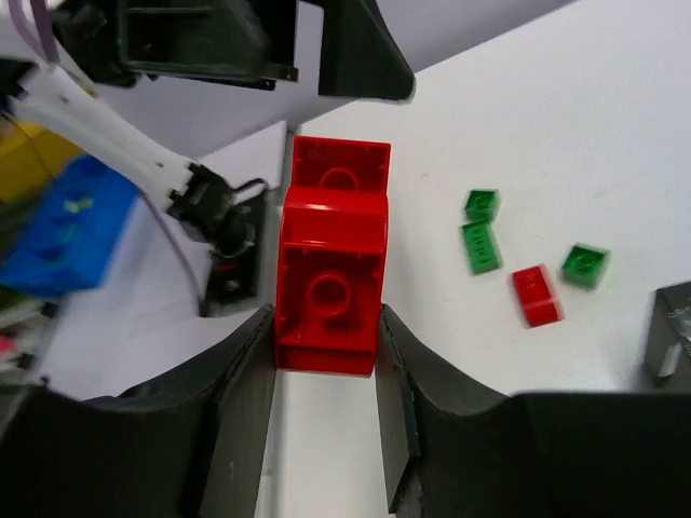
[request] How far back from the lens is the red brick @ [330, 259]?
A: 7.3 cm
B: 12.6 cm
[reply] B
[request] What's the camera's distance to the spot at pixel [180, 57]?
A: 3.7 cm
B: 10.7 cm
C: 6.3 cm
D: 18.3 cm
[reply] D
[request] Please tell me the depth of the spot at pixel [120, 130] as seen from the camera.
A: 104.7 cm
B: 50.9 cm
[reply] B
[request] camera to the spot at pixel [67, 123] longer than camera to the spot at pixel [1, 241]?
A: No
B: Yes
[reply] A
